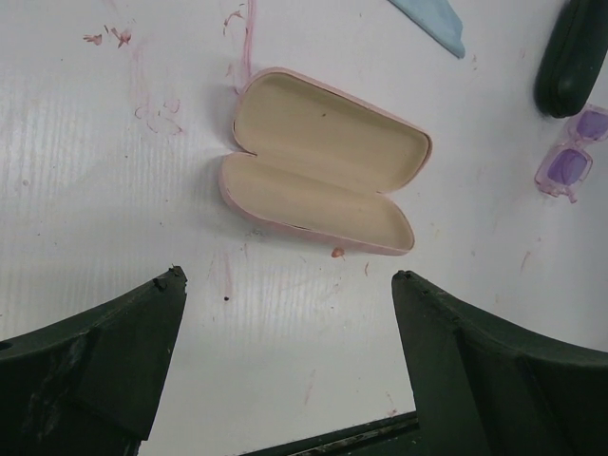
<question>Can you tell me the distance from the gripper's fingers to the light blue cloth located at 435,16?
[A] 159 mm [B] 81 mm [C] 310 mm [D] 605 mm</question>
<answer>C</answer>
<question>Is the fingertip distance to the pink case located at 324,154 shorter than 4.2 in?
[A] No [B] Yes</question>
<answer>A</answer>
